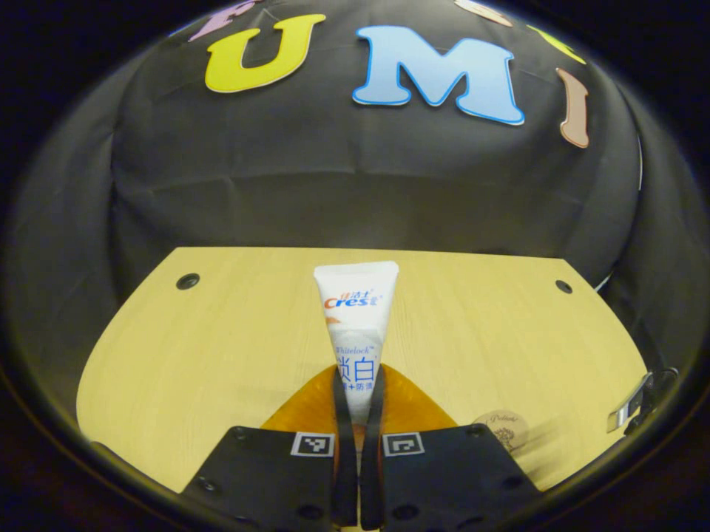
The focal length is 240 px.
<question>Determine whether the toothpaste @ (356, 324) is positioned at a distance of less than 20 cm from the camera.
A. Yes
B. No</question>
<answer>A</answer>
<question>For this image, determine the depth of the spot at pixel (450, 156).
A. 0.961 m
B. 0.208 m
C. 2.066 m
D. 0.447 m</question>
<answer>D</answer>
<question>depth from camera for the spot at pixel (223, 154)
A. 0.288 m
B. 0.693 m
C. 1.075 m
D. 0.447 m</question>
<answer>D</answer>
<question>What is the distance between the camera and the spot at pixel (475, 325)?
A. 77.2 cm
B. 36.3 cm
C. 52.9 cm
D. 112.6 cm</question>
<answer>B</answer>
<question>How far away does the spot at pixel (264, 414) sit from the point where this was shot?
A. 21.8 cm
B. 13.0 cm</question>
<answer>A</answer>
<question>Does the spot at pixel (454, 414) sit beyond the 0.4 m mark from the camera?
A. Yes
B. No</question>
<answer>B</answer>
